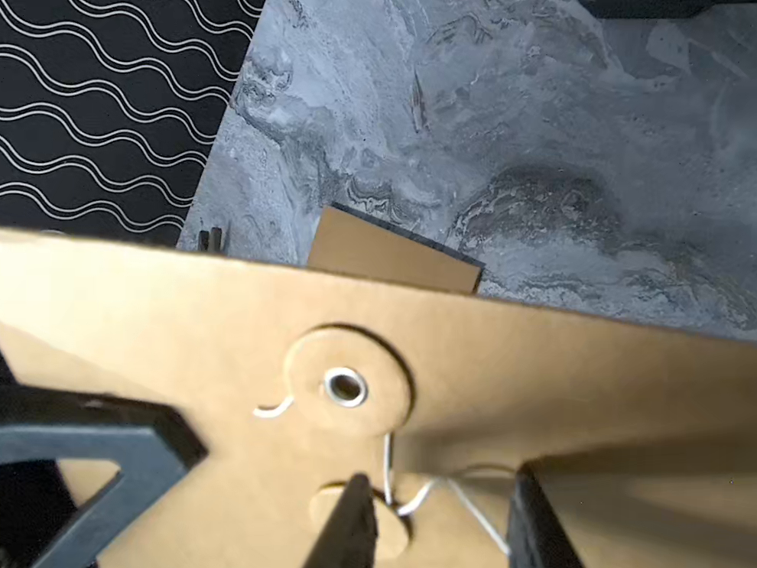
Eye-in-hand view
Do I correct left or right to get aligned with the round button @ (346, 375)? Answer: left
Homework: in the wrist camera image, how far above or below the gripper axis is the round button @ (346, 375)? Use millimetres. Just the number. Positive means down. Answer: -24
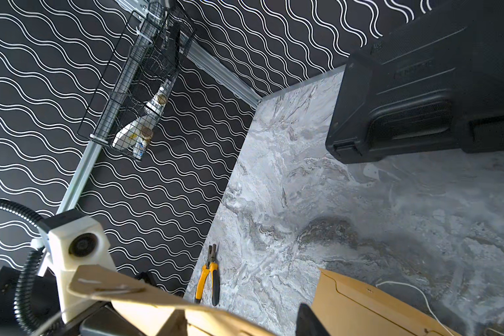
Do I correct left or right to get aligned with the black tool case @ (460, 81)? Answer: right
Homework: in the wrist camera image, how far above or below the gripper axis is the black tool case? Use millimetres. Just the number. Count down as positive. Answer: -82
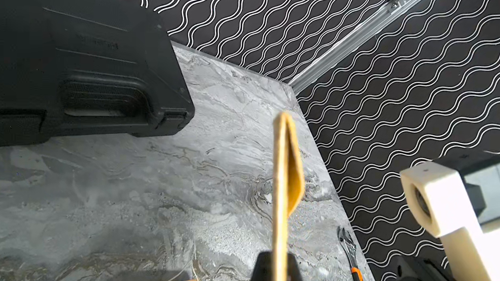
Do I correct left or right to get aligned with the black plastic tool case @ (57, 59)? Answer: left
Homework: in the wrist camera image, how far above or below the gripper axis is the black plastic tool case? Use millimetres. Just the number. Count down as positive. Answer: -17
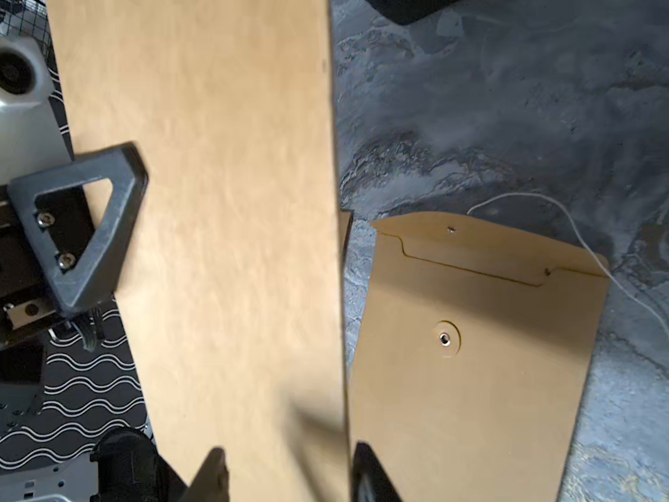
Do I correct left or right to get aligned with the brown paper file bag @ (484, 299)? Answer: right
